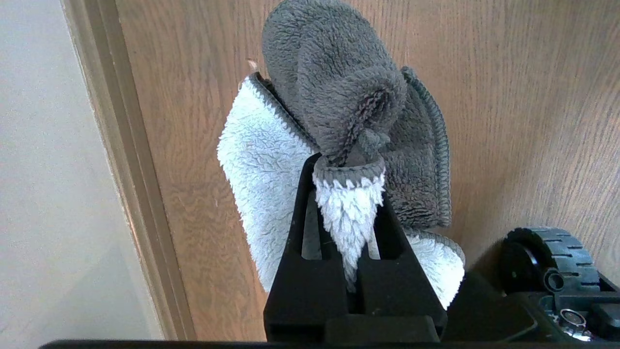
Q: Give the depth of the surface at x=576, y=260 relative to the camera. Answer in a sentence.
A: The depth is 37.8 cm.
Q: is the camera less than 80 cm away from the surface at x=572, y=279
Write 1 for yes and 0 for no.
A: 1
Q: I need to know: is the surface at x=536, y=263 over 20 cm from the camera? Write 1 for yes and 0 for no.
A: 1
Q: Give me the range from the camera to the surface at x=562, y=270. Tell me briefly.
A: Somewhere near 36.8 cm.
Q: Estimate the true distance between the surface at x=576, y=260 and the surface at x=536, y=263. Tell me briefly.
A: Just about 4.0 cm.
Q: Please estimate how far the surface at x=572, y=279 lies from the surface at x=562, y=270. Answer in a sentence.
A: My estimate is 1.3 cm.
